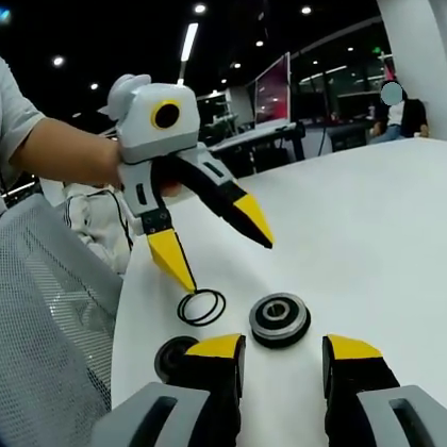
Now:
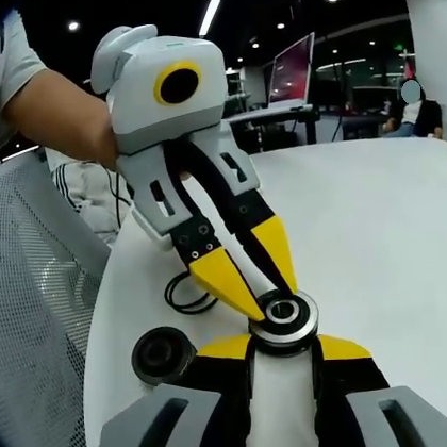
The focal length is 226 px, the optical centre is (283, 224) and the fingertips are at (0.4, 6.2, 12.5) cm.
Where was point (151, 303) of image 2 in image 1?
[165, 319]
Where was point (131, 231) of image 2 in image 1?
[140, 253]
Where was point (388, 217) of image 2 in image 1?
[372, 222]
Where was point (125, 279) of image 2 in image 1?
[139, 299]
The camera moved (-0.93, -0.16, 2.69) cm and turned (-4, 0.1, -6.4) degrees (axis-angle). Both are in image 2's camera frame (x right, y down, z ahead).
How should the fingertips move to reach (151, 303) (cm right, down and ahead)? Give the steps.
Same point in image 1: (165, 319)
Lens distortion: too large to triangulate
Depth ≈ 15.6 cm
Right of the camera ≈ -10.9 cm
Down from the camera ≈ 6.6 cm
From the fingertips = (right, down, depth) − fingertips = (-10.9, 6.6, 15.6) − (0.4, 6.2, 12.5) = (-11.3, 0.4, 3.1) cm
Between the fingers? no
